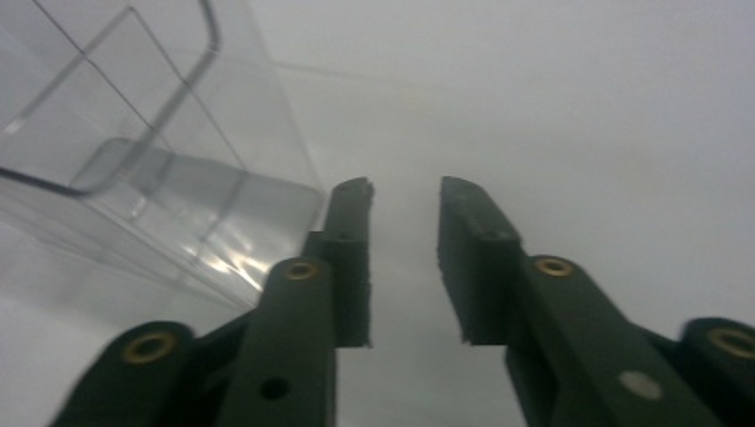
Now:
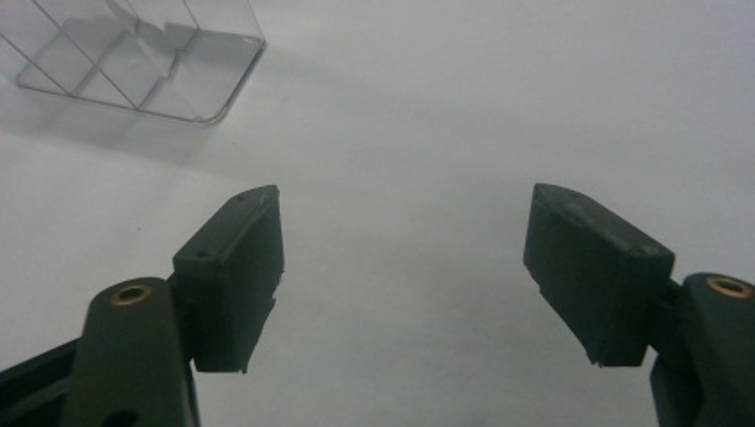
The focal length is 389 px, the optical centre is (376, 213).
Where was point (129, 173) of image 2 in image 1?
hidden
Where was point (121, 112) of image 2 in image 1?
[155, 283]
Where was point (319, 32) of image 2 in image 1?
[387, 182]
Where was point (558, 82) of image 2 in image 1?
[697, 278]
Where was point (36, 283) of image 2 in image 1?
out of view
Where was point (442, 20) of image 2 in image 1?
[536, 173]
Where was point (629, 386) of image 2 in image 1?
out of view
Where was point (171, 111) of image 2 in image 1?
[215, 291]
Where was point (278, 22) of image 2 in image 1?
[337, 163]
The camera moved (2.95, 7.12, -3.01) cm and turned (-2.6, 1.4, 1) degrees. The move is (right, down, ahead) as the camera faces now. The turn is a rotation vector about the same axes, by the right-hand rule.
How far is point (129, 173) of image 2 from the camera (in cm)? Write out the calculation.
In image 1: hidden, so can't triangulate
Estimated depth ≈ 16.8 cm
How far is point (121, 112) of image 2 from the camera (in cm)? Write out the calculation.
In image 1: (155, 283)
Lens distortion: small
Without the rotation = (155, 283) rotated by (2.6, -1.4, -1) degrees = (145, 270)
Shift in y = 270 − 112 = 158 px
Pixels from centre = 270 − 213 = 57 px
Depth = (focal length × move down − pixels from centre × move ahead) ÷ shift = (389 × 7.12 − 57 × (-3.01)) ÷ 158 = (2769.68 − (-171.57)) ÷ 158 = 2941.25 ÷ 158 = 18.6 cm
